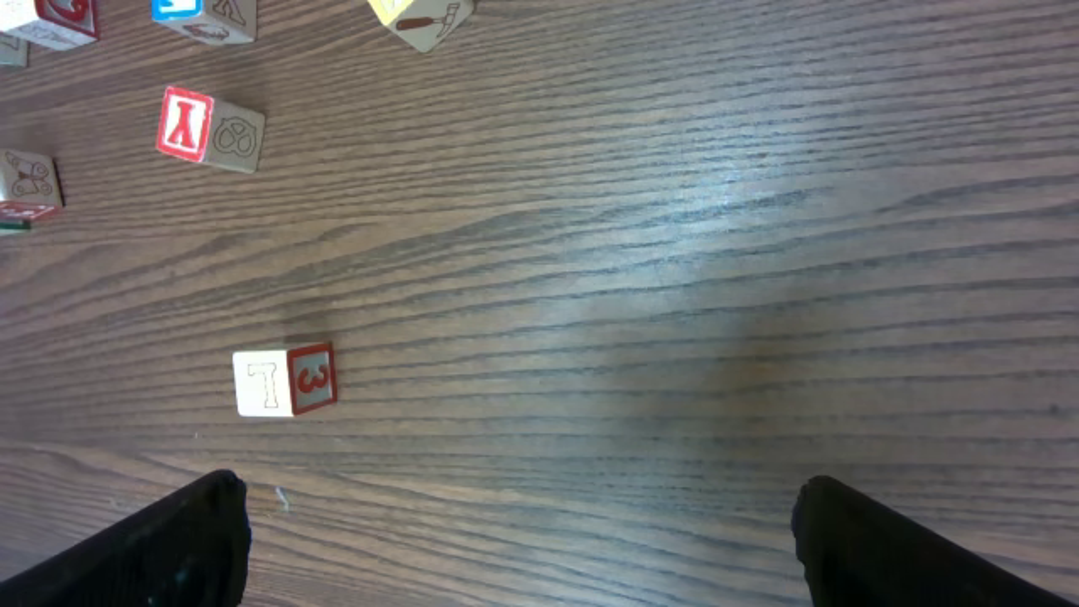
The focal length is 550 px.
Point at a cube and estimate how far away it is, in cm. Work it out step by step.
Pixel: (287, 378)
Endpoints: (282, 349), (289, 416)
Apparent span = sqrt((289 - 282)^2 + (416 - 349)^2) = 67 px
Real span: about 2.9 cm
Depth = focal length * real span / apparent span = 550 * 2.9 / 67 = 23.8 cm
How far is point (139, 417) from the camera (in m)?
0.310
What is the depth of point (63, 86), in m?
0.314
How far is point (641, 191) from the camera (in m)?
0.211
